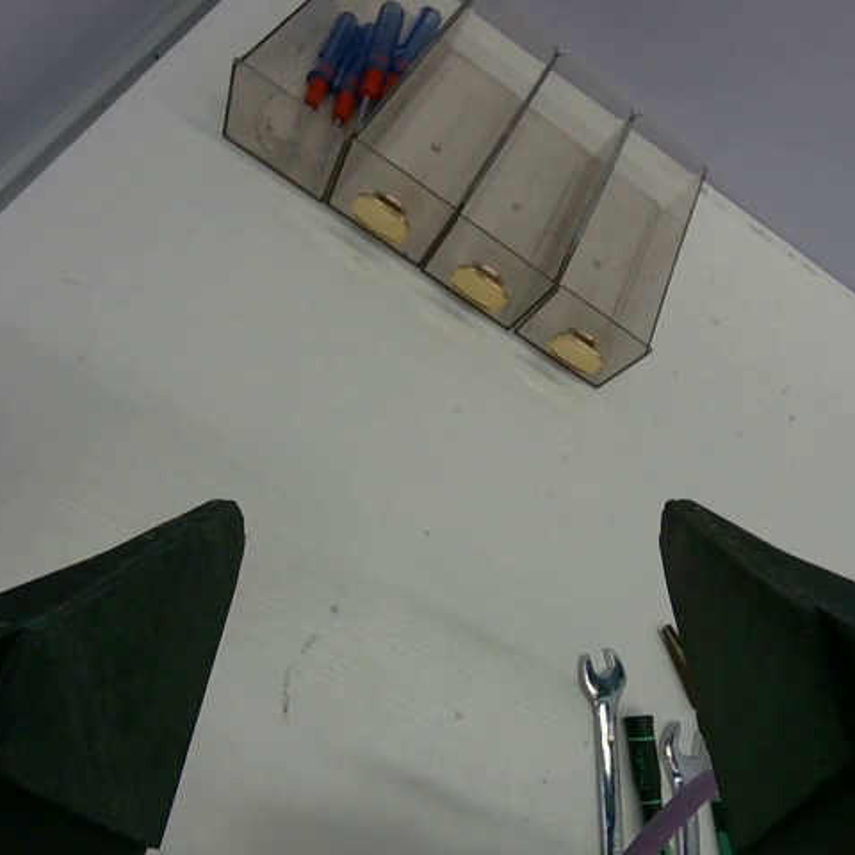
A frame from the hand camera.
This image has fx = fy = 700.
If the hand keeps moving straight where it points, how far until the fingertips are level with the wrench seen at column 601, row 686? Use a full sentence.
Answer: Along the gripper's pointing direction, the wrench seen at column 601, row 686 lies ahead of the fingertips by 71 millimeters.
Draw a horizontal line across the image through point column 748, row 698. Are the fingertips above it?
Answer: Yes.
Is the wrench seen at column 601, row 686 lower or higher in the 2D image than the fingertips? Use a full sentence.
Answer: In the 2D image, the wrench seen at column 601, row 686 appears lower than the fingertips.
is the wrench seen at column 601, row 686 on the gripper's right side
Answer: yes
